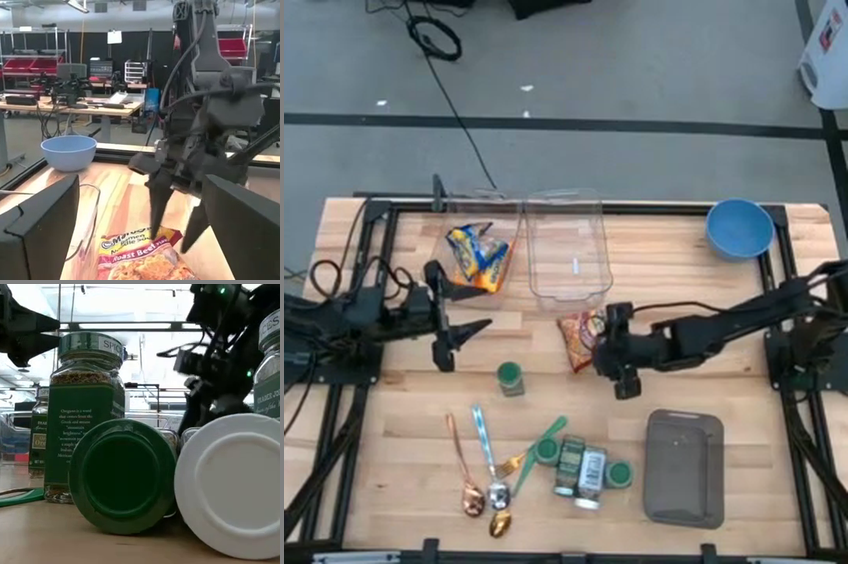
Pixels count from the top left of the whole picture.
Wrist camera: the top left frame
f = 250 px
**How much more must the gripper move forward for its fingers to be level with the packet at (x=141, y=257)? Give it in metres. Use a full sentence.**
The forward distance from the fingertips along the approach axis to the packet at (x=141, y=257) is 0.151 m.

